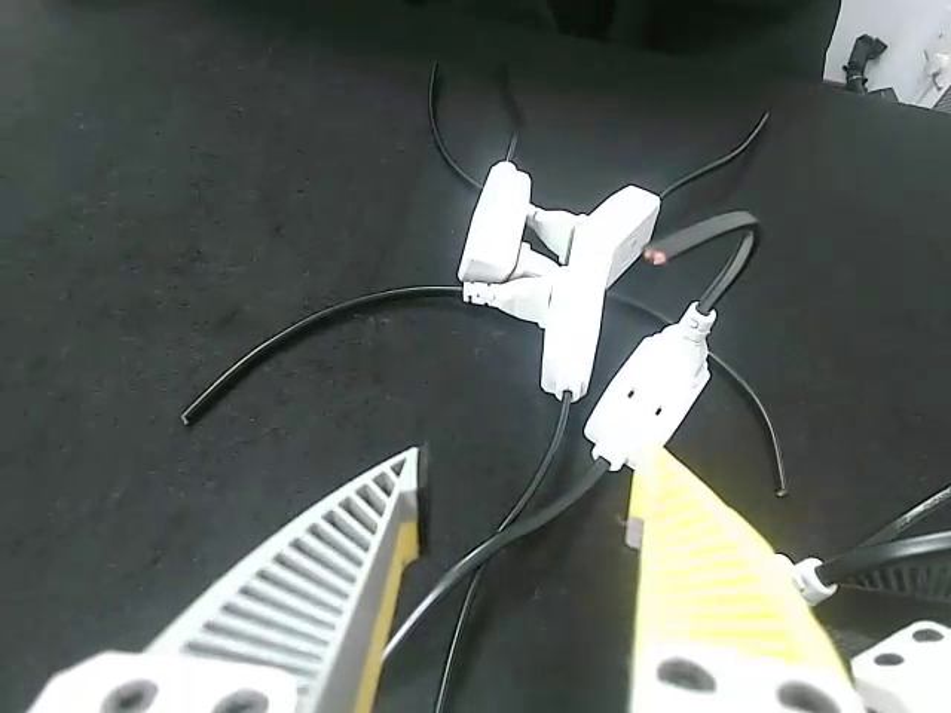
Q1. What's the actual width across the white plug @ (648, 397)?
A1. ~2.9cm

Q2. Check the length of the white plug @ (648, 397).
A2. ~6.2cm

